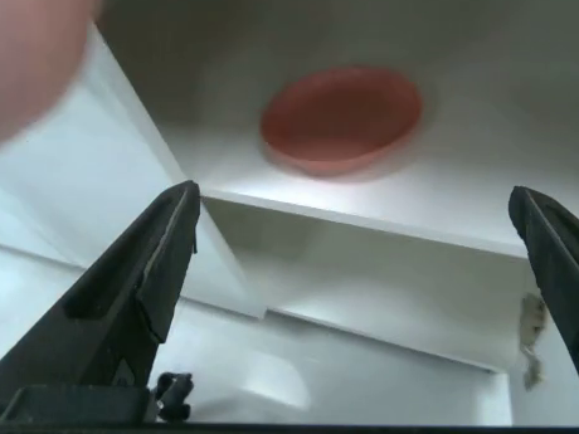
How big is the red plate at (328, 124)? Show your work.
Actual size ≈ 16.7 cm
Edges: (267, 145), (420, 94)
Size in pixels = √((420 − 267)² + (145 − 94)²) = 161 px
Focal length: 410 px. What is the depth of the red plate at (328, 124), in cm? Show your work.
Distance from the camera = focal length × actual size / size in pixels = 410 × 16.7 / 161 = 42.5 cm
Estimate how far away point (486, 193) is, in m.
0.37
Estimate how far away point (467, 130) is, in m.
0.42
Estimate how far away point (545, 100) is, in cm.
41.9
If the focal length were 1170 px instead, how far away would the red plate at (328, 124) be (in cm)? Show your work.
Distance from the camera = focal length × actual size / size in pixels = 1170 × 16.7 / 161 = 121.4 cm
